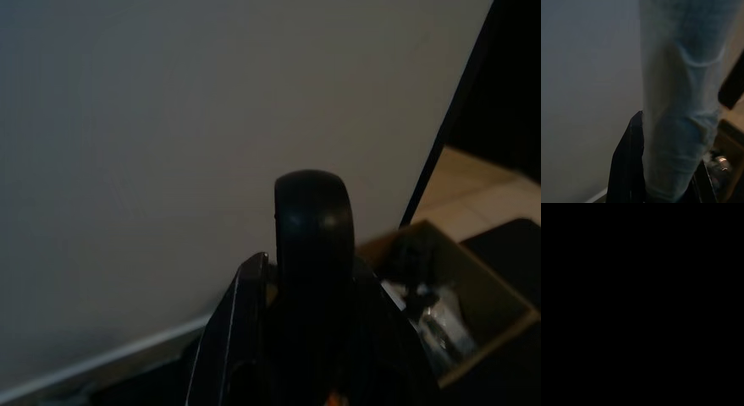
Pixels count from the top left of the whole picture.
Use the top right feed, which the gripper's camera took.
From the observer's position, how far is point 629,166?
0.068 metres

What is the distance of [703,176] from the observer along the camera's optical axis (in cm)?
7.0

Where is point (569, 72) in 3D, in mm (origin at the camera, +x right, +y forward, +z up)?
(-117, 291, 47)

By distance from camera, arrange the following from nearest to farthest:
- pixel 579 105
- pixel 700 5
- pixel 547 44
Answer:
pixel 700 5
pixel 547 44
pixel 579 105

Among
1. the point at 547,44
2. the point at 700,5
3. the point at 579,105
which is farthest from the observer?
the point at 579,105

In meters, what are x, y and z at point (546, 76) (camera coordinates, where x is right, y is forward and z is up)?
(-0.142, 0.270, 0.037)

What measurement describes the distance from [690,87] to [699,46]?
0.039 feet

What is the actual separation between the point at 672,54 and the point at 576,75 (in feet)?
0.917

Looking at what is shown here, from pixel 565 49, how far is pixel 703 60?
0.257m

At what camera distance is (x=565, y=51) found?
0.873 ft

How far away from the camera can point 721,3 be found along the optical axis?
0.047 m

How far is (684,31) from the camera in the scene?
0.048 m

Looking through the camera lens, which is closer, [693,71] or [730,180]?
[693,71]

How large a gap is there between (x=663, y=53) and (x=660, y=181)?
0.042m

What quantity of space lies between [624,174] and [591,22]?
256mm

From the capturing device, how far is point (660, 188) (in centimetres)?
6.3

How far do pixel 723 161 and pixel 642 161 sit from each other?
97.5cm

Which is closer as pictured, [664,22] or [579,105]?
[664,22]

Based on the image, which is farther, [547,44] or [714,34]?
[547,44]

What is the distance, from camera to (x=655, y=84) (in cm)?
5.7

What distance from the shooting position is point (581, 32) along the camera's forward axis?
0.266 m

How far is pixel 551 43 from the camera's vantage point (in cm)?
24.6

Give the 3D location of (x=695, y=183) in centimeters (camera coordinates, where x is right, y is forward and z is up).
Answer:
(1.9, 6.7, -3.0)
